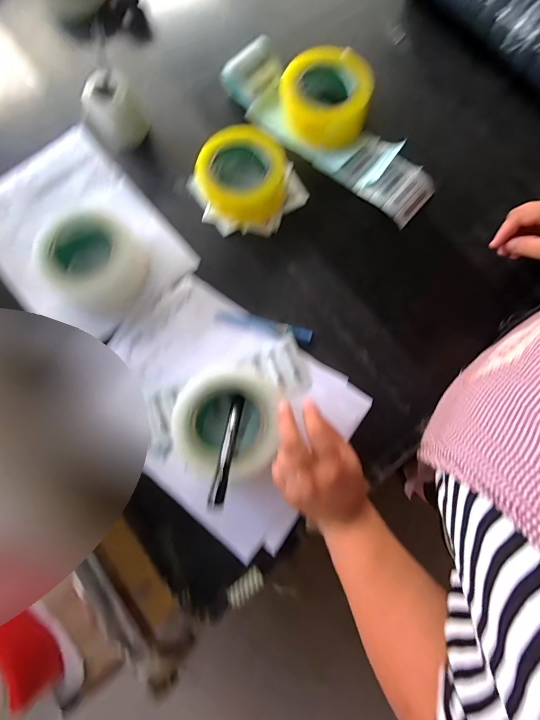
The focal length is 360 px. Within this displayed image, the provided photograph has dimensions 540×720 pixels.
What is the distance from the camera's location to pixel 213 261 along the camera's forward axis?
0.501 meters

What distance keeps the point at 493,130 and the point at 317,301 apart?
0.384m

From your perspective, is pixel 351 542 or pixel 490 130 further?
pixel 490 130

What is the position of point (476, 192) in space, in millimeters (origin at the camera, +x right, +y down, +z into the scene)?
(299, -242, 479)

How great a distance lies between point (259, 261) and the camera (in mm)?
496

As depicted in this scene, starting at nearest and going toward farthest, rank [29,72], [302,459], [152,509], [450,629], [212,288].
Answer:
[450,629]
[302,459]
[152,509]
[212,288]
[29,72]

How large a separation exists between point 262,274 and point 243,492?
0.283 meters

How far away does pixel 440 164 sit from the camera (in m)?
0.495

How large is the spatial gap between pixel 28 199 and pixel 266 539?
556mm

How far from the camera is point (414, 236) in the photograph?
49.1 centimetres

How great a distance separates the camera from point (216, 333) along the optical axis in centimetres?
48.5

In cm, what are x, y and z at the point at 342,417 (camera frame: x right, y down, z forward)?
(9.2, 7.0, 43.7)

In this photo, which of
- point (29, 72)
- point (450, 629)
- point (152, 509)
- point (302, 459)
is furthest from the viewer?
point (29, 72)

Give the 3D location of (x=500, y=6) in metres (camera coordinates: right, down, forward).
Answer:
(0.344, -0.528, 0.482)

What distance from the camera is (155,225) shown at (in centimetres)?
51.0

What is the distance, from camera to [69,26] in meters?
0.640

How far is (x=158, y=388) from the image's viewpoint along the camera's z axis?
1.557 ft

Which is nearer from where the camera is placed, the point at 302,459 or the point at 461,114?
the point at 302,459

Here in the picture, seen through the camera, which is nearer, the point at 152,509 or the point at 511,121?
the point at 152,509

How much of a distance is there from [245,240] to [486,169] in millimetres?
368

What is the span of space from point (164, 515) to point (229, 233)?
0.369 m

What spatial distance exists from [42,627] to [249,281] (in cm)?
43.8

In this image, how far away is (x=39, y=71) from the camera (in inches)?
25.61
